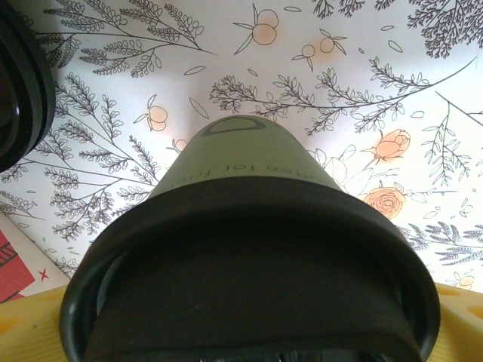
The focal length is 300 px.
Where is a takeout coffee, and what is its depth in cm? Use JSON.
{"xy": [249, 250], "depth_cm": 5.3}
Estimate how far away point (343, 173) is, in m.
0.17
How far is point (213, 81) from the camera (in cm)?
14.6
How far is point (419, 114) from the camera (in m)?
0.16
